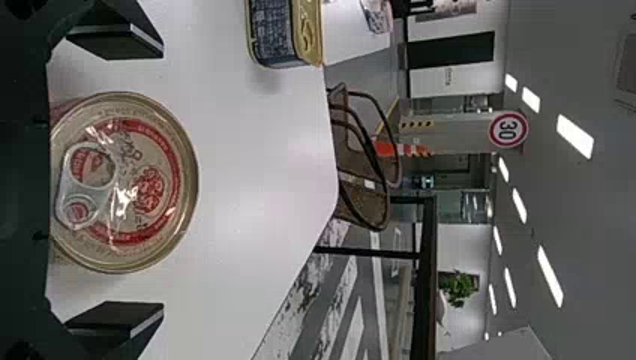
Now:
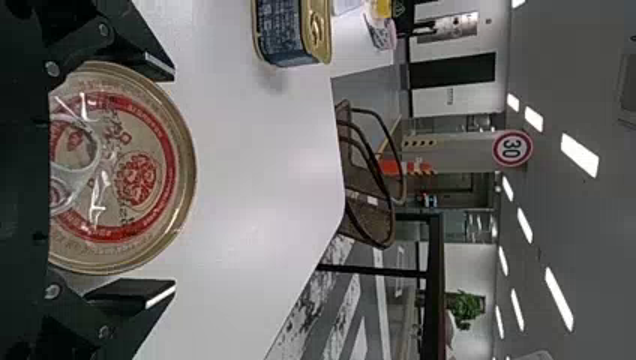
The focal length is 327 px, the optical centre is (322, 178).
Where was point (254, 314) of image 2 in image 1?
[252, 298]
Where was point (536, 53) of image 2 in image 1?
[535, 32]
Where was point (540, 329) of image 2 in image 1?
[531, 306]
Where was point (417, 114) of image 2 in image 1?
[415, 95]
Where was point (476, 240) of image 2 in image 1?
[471, 220]
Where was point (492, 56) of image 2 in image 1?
[491, 35]
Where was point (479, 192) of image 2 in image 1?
[475, 172]
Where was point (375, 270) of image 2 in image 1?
[372, 252]
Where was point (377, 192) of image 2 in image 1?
[373, 176]
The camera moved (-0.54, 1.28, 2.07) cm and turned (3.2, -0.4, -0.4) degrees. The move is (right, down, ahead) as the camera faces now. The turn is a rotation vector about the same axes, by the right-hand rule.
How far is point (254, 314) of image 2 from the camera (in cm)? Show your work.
Match in image 1: (252, 298)
Lens distortion: small
Without the rotation = (252, 298) rotated by (-3.2, 0.4, 0.4) degrees = (252, 318)
Shift in y = 318 - 314 = 4 px, too small to triangulate
Depth ≈ 25.4 cm
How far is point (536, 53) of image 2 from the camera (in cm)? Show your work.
Match in image 1: (535, 32)
Lens distortion: small
Without the rotation = (535, 32) rotated by (-3.2, 0.4, 0.4) degrees = (534, 54)
Shift in x = 534 - 536 = -2 px, too small to triangulate
Depth ≈ 555.3 cm
